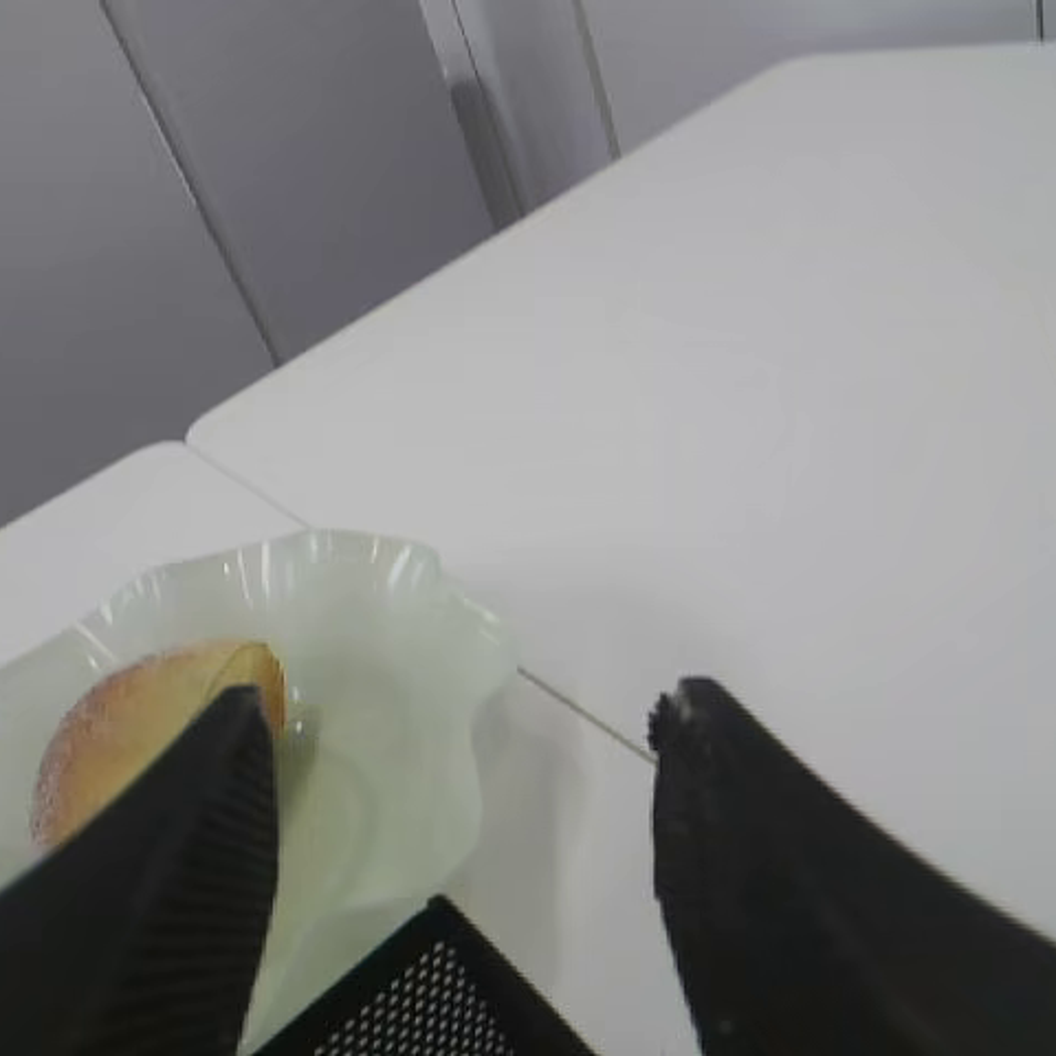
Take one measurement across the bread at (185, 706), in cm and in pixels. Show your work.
Physical size ≈ 8.8 cm
Endpoints: (38, 783), (275, 661)
Size in pixels = sqrt((275 - 38)^2 + (783 - 661)^2) = 267 px
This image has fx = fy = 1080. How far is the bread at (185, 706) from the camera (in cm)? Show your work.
Distance = focal length * physical size / size in pixels = 1080 * 8.8 / 267 = 35.6 cm
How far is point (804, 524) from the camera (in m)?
0.42
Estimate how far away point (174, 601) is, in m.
0.43
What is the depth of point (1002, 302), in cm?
50.1
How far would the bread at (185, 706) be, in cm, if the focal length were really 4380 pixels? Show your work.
Distance = focal length * physical size / size in pixels = 4380 * 8.8 / 267 = 144.4 cm
